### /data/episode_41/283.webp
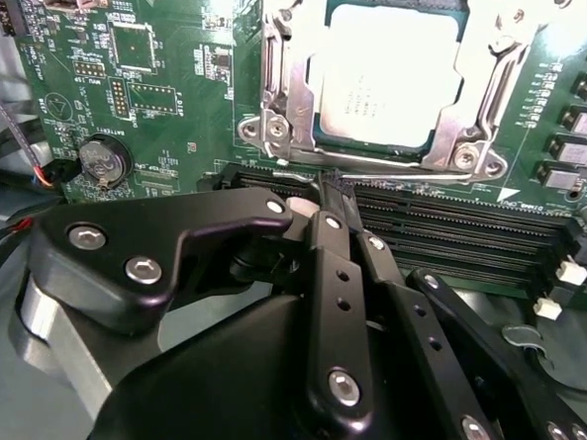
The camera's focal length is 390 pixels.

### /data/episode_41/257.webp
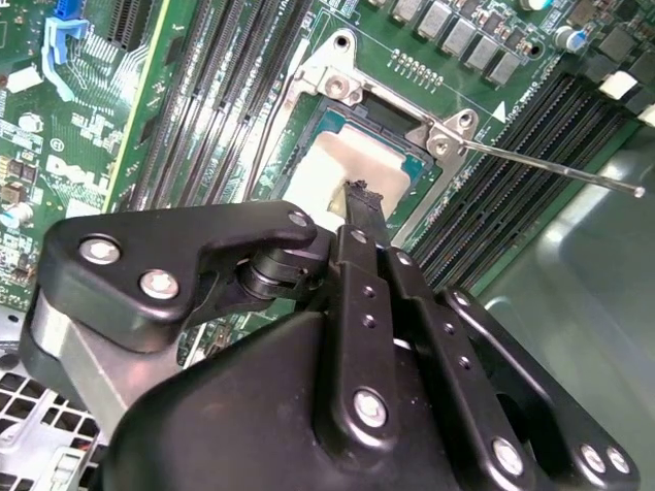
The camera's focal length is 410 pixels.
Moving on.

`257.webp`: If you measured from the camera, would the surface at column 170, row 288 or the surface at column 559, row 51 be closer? The surface at column 170, row 288.
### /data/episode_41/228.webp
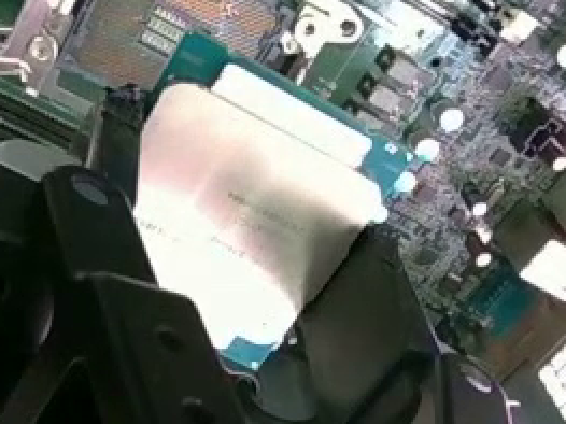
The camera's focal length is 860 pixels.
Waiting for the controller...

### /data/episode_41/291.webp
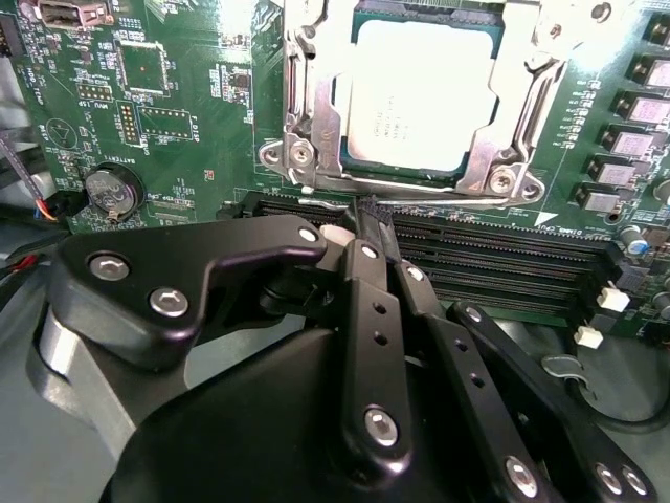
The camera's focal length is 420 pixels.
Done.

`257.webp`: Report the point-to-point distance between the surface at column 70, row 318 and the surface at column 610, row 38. Approx. 178 mm.
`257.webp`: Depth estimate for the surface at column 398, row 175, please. Approx. 163 mm.
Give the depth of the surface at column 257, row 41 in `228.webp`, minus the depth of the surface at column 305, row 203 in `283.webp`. 138 mm.
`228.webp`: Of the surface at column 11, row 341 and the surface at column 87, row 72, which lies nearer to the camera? The surface at column 11, row 341.
